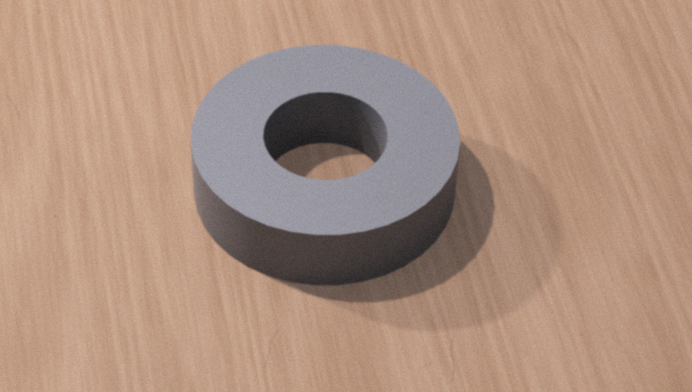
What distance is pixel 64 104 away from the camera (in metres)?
0.496

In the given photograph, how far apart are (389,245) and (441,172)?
0.92 inches

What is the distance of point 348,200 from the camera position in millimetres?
447

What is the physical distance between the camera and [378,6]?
1.728ft

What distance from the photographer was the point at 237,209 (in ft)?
1.458

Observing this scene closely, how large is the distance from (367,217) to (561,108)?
0.272 feet

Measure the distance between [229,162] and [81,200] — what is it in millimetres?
44

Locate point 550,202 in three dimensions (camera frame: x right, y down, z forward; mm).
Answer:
(54, 2, 474)

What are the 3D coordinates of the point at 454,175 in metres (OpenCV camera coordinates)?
(0.028, -0.005, 0.459)

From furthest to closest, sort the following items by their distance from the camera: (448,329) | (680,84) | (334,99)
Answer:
1. (680,84)
2. (334,99)
3. (448,329)

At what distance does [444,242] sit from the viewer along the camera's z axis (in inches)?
18.27

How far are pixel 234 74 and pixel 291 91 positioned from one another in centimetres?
1.6

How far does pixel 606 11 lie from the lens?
527 mm

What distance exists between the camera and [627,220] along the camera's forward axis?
47.0 cm

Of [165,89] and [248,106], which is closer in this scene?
[248,106]

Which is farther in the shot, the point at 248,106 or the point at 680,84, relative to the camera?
the point at 680,84

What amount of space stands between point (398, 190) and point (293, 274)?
34 millimetres

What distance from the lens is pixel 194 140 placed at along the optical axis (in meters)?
0.461

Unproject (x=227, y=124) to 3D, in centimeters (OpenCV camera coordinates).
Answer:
(-3.1, -1.8, 46.5)

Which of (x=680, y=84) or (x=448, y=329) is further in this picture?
(x=680, y=84)

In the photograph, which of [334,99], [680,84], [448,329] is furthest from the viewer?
[680,84]

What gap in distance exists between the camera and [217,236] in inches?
18.09

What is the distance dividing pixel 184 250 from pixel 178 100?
0.055 m
